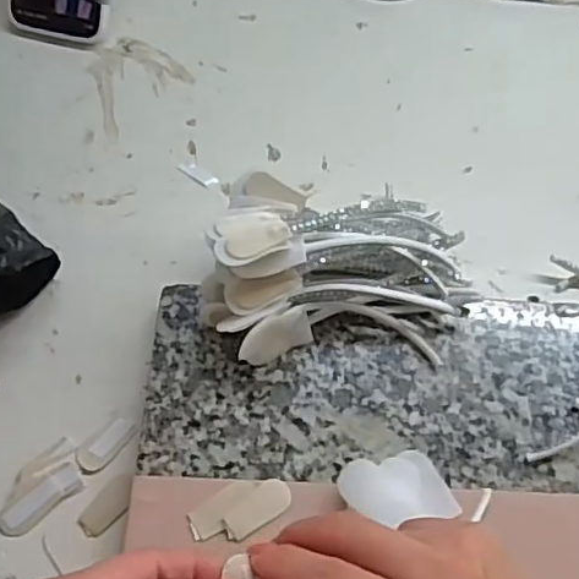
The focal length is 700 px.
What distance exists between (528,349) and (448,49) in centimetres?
28.1

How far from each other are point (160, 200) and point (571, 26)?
0.38 m

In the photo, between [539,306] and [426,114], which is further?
[426,114]

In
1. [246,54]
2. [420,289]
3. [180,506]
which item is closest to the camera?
[180,506]

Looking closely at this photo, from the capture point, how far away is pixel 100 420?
430 mm

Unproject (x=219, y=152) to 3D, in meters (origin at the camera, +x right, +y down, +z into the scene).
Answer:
(-0.052, -0.103, 0.528)

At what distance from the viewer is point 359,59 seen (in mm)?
576

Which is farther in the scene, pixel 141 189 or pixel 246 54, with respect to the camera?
pixel 246 54

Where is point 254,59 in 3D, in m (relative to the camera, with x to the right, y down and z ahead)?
(-0.029, -0.188, 0.574)

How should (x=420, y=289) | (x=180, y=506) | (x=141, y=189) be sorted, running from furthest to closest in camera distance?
(x=141, y=189)
(x=420, y=289)
(x=180, y=506)

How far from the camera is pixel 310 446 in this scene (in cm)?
39.9

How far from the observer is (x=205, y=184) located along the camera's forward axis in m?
0.51

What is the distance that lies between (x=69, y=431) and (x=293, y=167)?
0.24 m

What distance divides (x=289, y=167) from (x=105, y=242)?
0.474 feet

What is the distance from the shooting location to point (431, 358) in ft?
1.40

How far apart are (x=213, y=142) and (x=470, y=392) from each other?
26.5 cm

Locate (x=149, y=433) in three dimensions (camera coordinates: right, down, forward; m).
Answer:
(-0.079, 0.082, 0.400)

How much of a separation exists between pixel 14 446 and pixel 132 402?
72 millimetres

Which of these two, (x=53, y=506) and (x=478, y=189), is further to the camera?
(x=478, y=189)

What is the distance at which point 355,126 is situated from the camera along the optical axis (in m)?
0.54

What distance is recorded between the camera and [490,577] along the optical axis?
252 millimetres

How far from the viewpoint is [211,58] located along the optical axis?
1.885ft

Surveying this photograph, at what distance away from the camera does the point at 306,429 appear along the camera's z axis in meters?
0.40
